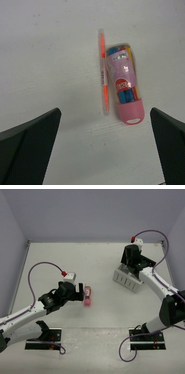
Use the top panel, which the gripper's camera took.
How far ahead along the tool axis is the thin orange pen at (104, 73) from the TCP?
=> 12.0 cm.
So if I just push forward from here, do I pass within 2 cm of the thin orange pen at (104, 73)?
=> No.
